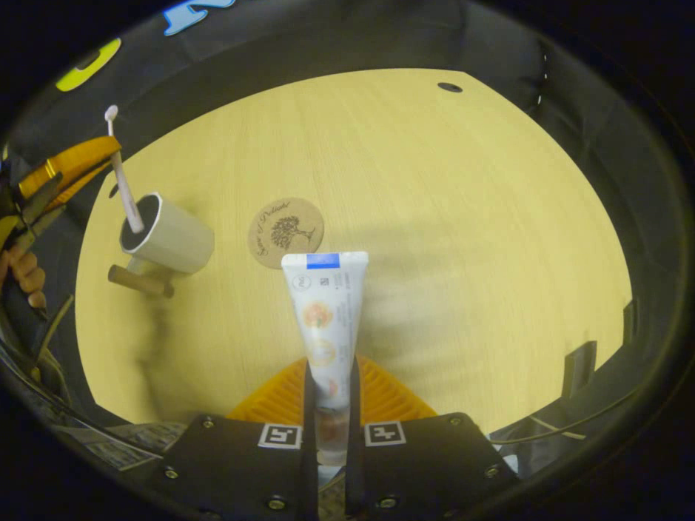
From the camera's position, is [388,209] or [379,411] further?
[388,209]

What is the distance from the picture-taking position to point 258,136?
33.2 centimetres

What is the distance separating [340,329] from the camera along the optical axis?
104 millimetres

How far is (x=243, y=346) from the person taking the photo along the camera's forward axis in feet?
0.738

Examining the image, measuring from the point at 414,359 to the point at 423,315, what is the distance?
49mm

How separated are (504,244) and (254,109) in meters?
0.517

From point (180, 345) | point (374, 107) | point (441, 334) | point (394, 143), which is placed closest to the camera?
point (441, 334)

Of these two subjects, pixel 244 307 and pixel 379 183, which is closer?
pixel 244 307

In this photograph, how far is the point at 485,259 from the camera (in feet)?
0.745

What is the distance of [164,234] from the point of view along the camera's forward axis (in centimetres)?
18.3

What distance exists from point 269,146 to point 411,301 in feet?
1.049

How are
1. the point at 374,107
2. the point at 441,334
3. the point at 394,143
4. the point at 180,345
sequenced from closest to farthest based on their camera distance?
1. the point at 441,334
2. the point at 180,345
3. the point at 394,143
4. the point at 374,107

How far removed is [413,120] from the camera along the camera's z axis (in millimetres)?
304

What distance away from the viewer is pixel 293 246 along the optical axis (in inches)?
9.97

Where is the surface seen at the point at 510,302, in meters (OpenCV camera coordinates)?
(0.176, 0.049, 0.209)

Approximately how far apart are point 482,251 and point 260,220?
258mm

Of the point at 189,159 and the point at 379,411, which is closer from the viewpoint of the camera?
the point at 379,411

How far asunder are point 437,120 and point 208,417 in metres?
0.450

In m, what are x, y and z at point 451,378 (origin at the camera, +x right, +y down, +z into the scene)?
(0.105, 0.131, 0.193)

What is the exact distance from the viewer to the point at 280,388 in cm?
9.7

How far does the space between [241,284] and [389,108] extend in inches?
15.08

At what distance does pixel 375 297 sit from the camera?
0.752ft

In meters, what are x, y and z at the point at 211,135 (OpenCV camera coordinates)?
(-0.269, -0.292, 0.362)
